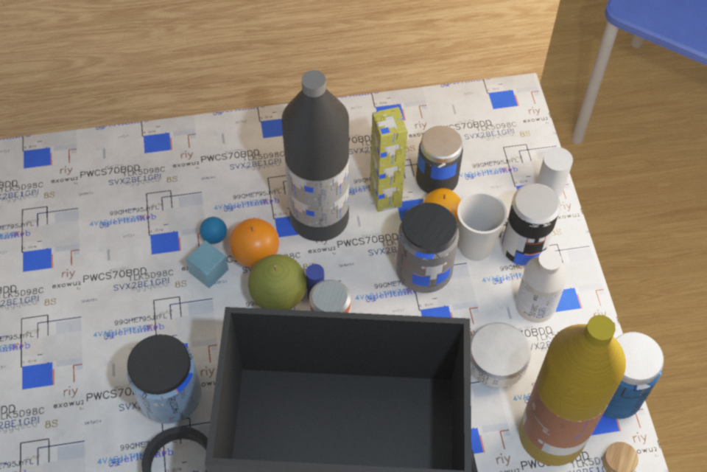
What's the distance between the cube located at (207, 264) and the jar located at (636, 375)?
About 0.60 m, straight-line.
What's the distance between the point at (512, 230) and the cylinder located at (555, 169)?
About 0.13 m, straight-line.
What's the distance between the point at (622, 235) and the point at (535, 248)?
About 1.11 m, straight-line.
What's the distance between the point at (479, 344) and the point at (186, 91)?
About 0.60 m, straight-line.
What's the distance between the point at (523, 242) and the point at (498, 13)?
About 0.36 m, straight-line.
